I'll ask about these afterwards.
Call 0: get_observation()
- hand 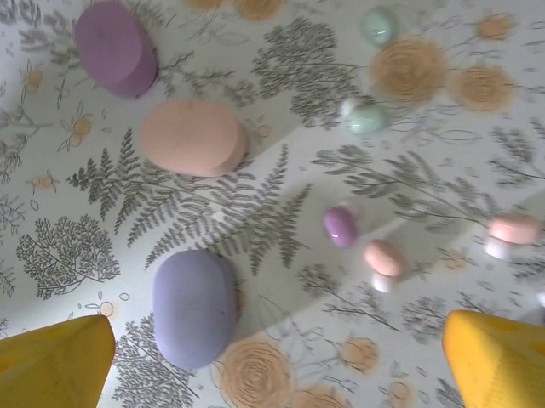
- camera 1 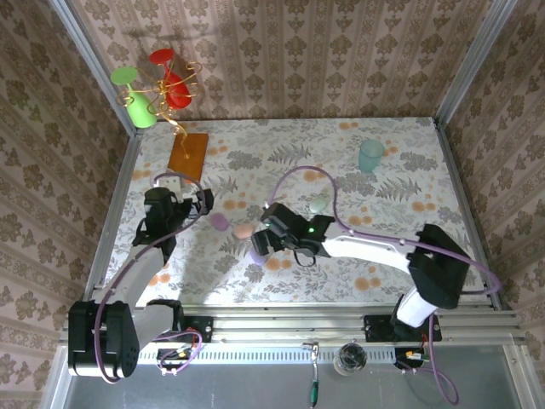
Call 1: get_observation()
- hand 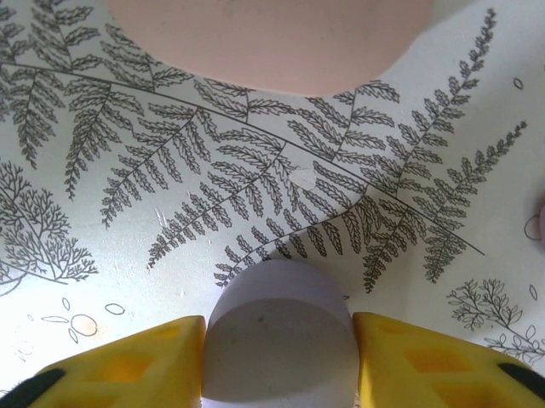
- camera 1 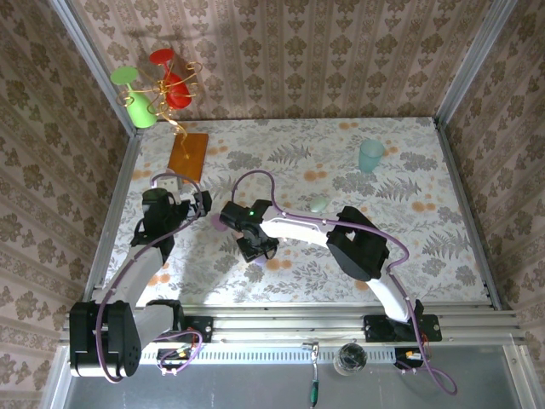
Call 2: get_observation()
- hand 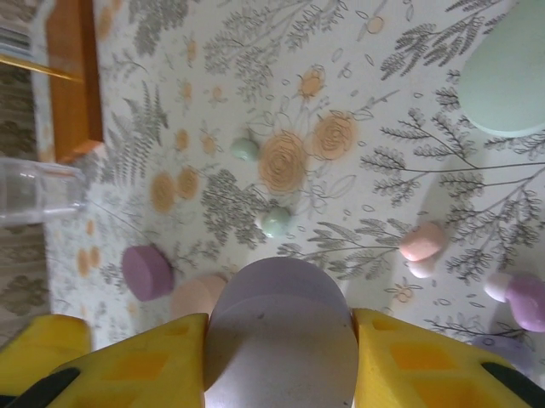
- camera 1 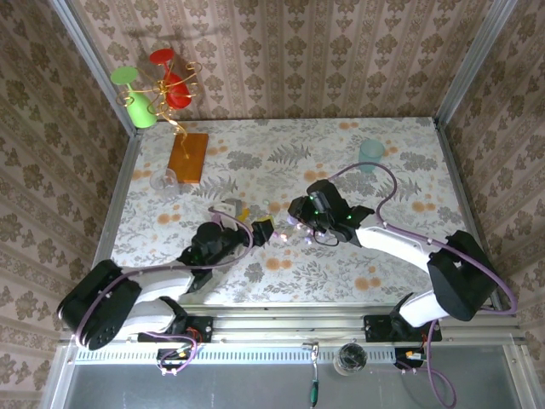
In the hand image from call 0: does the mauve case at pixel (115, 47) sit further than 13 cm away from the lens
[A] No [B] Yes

[B]

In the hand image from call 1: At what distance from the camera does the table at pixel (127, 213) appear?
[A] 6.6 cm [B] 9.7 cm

[B]

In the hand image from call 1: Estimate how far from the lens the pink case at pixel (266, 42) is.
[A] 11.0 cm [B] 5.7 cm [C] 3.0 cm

[B]

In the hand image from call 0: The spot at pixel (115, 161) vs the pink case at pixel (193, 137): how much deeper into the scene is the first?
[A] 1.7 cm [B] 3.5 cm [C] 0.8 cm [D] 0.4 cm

[B]

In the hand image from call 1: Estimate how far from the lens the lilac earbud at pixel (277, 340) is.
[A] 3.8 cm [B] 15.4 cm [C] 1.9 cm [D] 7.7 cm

[D]

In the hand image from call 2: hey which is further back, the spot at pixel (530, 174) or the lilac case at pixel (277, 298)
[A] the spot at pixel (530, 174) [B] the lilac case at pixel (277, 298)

[A]

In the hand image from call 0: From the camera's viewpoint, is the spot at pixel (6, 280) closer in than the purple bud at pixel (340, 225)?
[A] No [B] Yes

[A]

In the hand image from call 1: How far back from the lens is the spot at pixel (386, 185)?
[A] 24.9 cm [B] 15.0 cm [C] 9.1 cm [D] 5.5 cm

[C]

